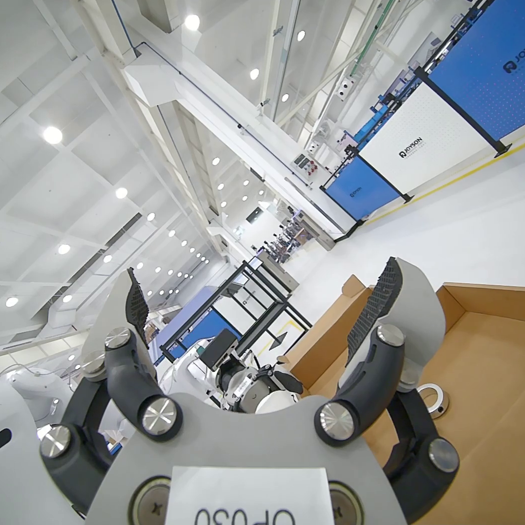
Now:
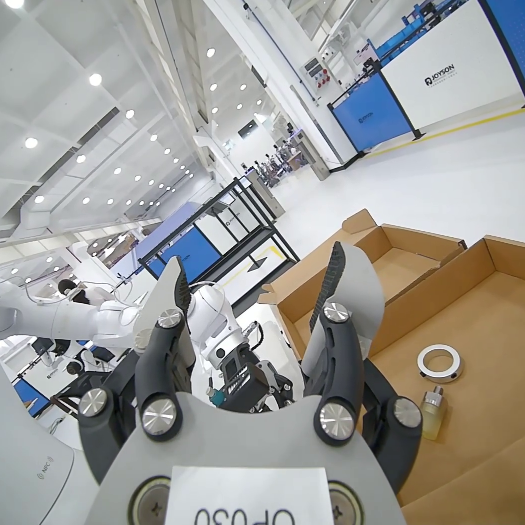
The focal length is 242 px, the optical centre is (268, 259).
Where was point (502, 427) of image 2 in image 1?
[484, 447]
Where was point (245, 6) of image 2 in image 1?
[239, 126]
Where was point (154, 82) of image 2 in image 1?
[171, 189]
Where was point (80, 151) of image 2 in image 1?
[107, 252]
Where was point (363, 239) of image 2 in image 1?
[355, 301]
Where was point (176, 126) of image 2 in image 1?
[191, 221]
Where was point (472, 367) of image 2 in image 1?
[456, 399]
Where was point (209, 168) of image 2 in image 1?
[223, 253]
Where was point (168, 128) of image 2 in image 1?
[184, 224]
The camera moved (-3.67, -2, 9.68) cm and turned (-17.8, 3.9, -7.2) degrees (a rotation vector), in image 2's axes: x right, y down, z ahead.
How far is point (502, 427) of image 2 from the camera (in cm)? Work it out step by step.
In image 1: (484, 447)
Lens distortion: too large to triangulate
Estimated depth ≈ 22.3 cm
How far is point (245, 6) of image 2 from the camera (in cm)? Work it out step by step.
In image 1: (239, 126)
Lens distortion: too large to triangulate
Estimated depth ≈ 228.7 cm
